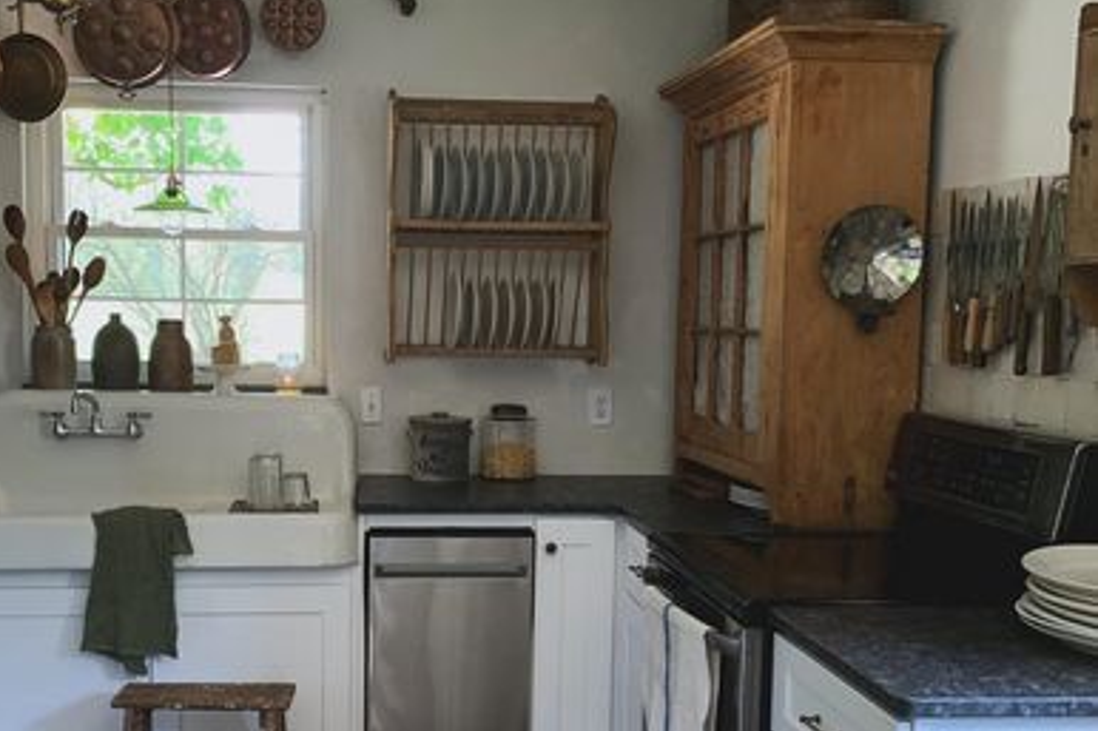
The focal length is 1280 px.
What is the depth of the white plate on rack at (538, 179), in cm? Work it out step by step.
Endpoints: (543, 148), (537, 219)
Physical span ≈ 20.3 cm
Span in the image = √((543 − 537)² + (219 − 148)²) = 71 px
Distance from the camera = focal length × physical span ÷ span in the image = 1280 × 20.3 ÷ 71 = 366.0 cm
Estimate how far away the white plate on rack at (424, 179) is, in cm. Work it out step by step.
Endpoints: (426, 143), (424, 218)
Physical span ≈ 21.2 cm
Span in the image = √((426 − 424)² + (218 − 143)²) = 75 px
Distance from the camera = focal length × physical span ÷ span in the image = 1280 × 21.2 ÷ 75 = 361.8 cm
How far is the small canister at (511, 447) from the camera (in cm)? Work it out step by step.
Endpoints: (507, 403), (507, 481)
Physical span ≈ 22.6 cm
Span in the image = 481 − 403 = 78 px
Distance from the camera = focal length × physical span ÷ span in the image = 1280 × 22.6 ÷ 78 = 370.9 cm
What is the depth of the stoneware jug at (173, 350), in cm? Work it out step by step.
Endpoints: (170, 318), (170, 392)
Physical span ≈ 21.2 cm
Span in the image = 392 − 318 = 74 px
Distance from the camera = focal length × physical span ÷ span in the image = 1280 × 21.2 ÷ 74 = 366.7 cm
